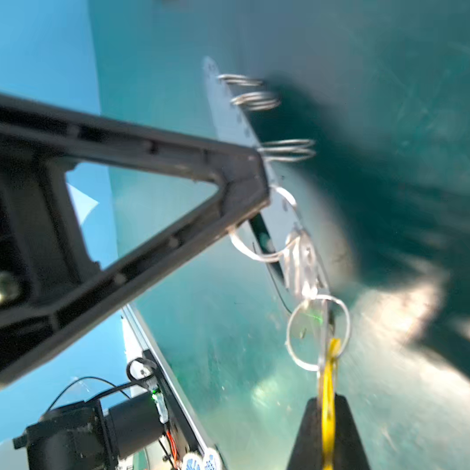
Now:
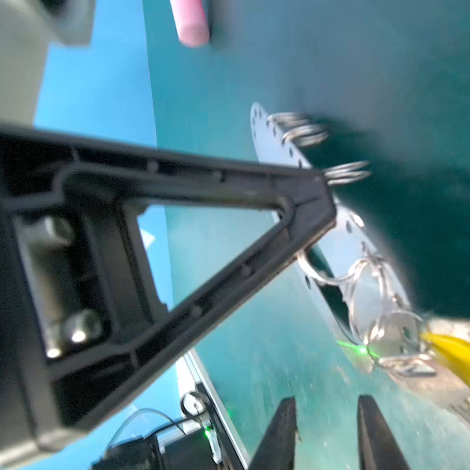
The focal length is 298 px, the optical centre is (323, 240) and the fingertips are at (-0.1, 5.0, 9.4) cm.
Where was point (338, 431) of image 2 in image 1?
[272, 375]
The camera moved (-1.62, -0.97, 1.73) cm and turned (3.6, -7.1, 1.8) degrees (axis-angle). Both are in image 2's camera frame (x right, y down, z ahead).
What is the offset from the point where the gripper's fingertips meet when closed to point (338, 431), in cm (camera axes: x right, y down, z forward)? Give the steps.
In image 1: (272, 375)
Lens distortion: small, but non-square pixels can throw off triangulation
Depth by eye: about 17.5 cm
Right of the camera: about 0.9 cm
Down from the camera: about 10.5 cm
Offset = (right, down, depth) - fingertips = (0.9, 10.5, 17.5) - (-0.1, 5.0, 9.4) = (1.0, 5.5, 8.1) cm
Between the fingers? no
